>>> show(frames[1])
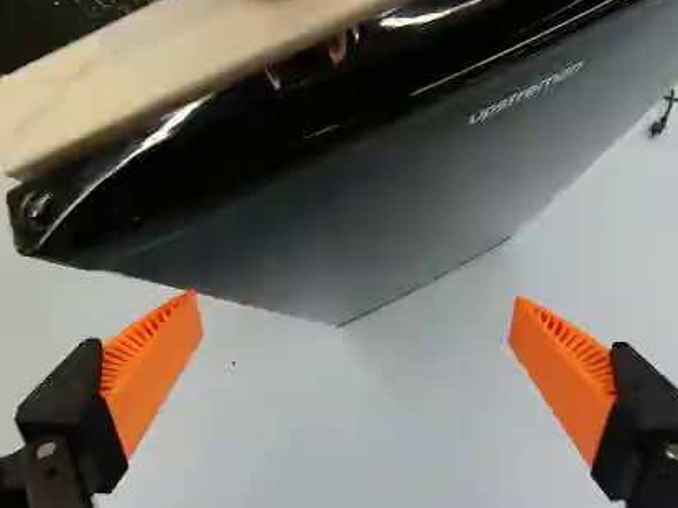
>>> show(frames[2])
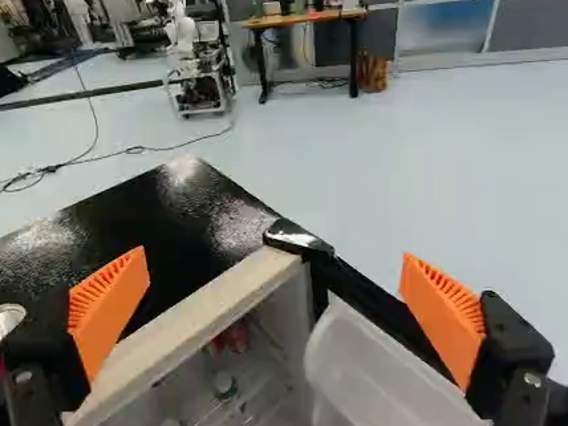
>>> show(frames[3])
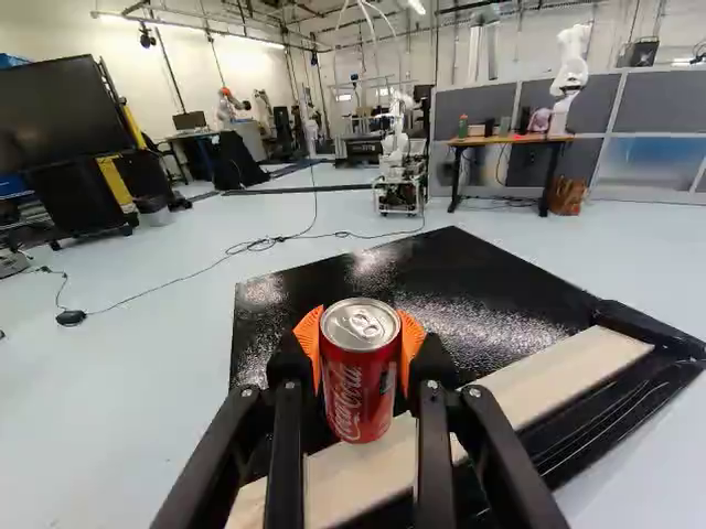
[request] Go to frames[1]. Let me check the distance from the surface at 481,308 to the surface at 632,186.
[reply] 47.7 cm or so.
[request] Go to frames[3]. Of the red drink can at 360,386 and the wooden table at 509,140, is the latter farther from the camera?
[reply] Yes
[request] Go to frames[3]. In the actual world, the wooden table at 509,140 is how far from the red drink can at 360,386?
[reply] Around 297.6 cm.
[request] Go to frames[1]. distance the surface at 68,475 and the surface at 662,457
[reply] Best guess: 15.5 cm.
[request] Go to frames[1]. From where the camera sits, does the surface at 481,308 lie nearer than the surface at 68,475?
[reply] No
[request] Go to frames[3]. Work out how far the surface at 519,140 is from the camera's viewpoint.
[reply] The camera is 241.9 cm from the surface at 519,140.
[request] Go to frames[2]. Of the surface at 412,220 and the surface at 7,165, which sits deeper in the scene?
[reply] The surface at 7,165, it's more distant.
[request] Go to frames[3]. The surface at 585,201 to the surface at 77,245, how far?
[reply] Roughly 606.0 cm.
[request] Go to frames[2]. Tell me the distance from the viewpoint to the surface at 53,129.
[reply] 307.8 cm from the camera.
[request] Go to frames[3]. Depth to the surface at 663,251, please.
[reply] Roughly 191.1 cm.
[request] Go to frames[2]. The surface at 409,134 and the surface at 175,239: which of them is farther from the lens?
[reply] Looks like the surface at 409,134.
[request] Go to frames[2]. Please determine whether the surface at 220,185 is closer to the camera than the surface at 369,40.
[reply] Yes
